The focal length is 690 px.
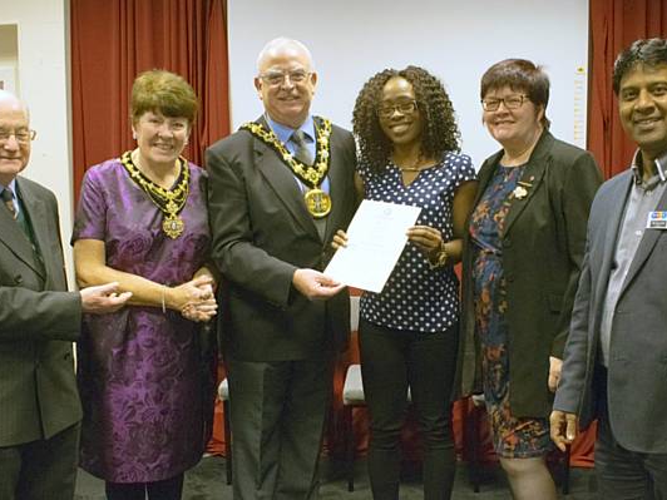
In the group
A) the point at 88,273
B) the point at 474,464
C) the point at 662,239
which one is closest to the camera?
the point at 662,239

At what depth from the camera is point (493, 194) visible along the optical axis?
7.40ft

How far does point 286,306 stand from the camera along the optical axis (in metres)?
2.22

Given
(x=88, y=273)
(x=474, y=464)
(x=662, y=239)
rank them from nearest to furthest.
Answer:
(x=662, y=239), (x=88, y=273), (x=474, y=464)

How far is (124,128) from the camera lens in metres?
4.03

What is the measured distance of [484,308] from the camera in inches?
88.4

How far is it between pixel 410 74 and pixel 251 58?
1798 millimetres

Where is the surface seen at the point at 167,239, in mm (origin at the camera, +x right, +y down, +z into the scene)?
(-531, -32, 2213)

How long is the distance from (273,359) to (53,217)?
2.72 feet

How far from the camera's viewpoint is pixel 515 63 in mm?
2191

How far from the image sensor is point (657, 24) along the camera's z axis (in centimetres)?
359

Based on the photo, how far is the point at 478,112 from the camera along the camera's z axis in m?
3.79

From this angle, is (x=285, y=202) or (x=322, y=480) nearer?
(x=285, y=202)

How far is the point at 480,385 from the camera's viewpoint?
90.9 inches

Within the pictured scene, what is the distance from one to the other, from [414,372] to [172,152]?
3.59 ft

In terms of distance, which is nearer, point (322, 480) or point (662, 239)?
point (662, 239)

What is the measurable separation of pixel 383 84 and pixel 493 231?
0.64 meters

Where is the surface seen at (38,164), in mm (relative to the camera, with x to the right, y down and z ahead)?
(-1758, -508, 4125)

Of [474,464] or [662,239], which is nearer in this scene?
[662,239]

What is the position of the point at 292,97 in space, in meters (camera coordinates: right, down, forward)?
(-0.13, -0.50, 2.26)

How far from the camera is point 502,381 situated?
7.28 feet

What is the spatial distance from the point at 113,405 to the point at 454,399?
1.12 m

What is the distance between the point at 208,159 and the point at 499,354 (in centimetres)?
114
